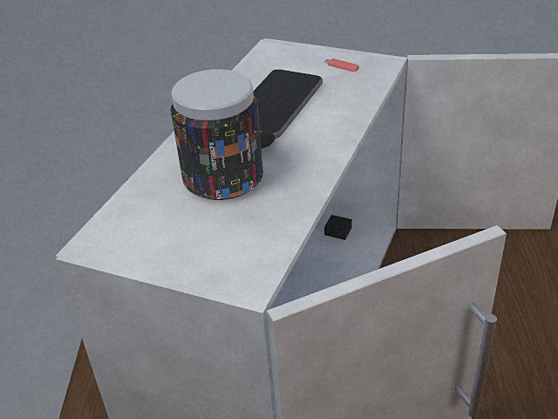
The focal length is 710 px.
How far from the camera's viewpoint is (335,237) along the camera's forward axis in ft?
3.671

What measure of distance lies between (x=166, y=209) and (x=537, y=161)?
1.937ft

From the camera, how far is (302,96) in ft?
2.861

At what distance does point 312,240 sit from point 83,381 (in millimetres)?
397

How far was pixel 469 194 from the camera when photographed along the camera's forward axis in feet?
3.558

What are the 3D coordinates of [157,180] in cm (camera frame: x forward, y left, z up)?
(76.3, 12.9, 3.1)

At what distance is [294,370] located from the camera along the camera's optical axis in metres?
0.646

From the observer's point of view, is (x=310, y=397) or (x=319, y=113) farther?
(x=319, y=113)

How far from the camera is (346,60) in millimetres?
959

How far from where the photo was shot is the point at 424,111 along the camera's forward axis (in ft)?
3.283

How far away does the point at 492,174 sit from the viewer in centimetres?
105.9

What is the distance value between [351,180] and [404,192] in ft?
0.276

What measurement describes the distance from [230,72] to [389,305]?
0.912ft

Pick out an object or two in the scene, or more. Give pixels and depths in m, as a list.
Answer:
- plug (342, 65): 0.936 m
- block (337, 227): 1.112 m
- phone (283, 99): 0.869 m
- jar (217, 133): 0.674 m

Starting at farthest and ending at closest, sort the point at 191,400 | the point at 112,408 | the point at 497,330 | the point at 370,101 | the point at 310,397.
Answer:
the point at 497,330 → the point at 370,101 → the point at 112,408 → the point at 191,400 → the point at 310,397

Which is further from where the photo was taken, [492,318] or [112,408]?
[112,408]

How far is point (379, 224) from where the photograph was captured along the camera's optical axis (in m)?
1.138

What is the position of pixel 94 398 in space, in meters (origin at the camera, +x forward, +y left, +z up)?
(0.913, 0.234, -0.239)
